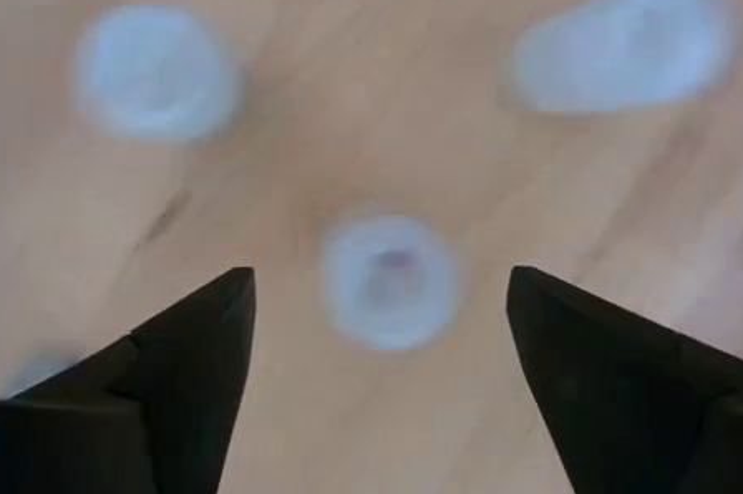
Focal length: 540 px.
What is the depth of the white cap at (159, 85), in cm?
12.4
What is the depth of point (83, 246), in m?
0.19
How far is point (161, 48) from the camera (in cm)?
12.3
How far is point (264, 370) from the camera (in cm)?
19.9
